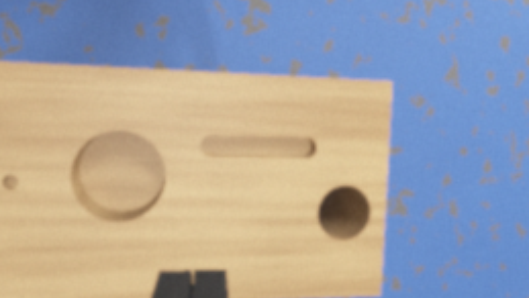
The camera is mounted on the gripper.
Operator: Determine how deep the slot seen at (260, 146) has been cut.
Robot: 0.006 m.
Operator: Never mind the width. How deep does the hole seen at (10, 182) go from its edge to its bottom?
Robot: 0.004 m.
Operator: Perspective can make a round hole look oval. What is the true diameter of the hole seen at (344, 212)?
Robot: 0.019 m.
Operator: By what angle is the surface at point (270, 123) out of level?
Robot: 0°.
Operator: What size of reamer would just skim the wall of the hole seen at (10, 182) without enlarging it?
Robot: 0.004 m.
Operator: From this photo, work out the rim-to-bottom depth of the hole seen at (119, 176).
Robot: 0.013 m.
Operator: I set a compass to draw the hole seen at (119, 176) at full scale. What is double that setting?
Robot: 0.028 m.
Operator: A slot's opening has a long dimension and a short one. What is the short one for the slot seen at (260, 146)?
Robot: 0.007 m.
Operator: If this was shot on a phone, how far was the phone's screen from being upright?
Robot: 75°.
